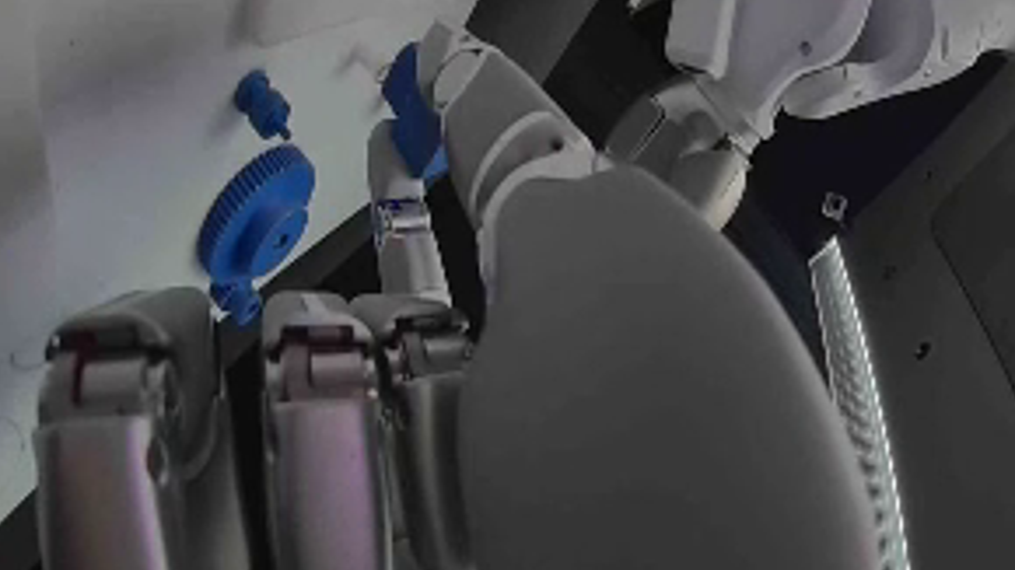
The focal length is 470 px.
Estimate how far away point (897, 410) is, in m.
1.63
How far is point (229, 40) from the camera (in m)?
0.13
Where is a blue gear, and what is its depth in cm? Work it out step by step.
Pixel: (257, 215)
Endpoints: (208, 268), (310, 167)
Span in pixels = √((310 - 208)² + (268 - 167)²) = 144 px
True span ≈ 5.8 cm
Depth = focal length · true span / span in pixels = 470 · 5.8 / 144 = 18.9 cm
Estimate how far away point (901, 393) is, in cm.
166.2
